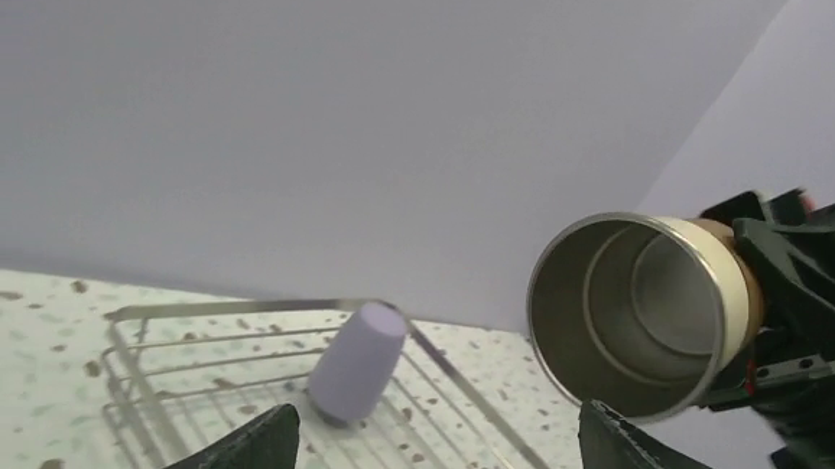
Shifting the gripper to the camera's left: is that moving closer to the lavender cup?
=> Yes.
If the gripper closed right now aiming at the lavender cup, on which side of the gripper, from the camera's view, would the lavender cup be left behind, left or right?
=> Left.
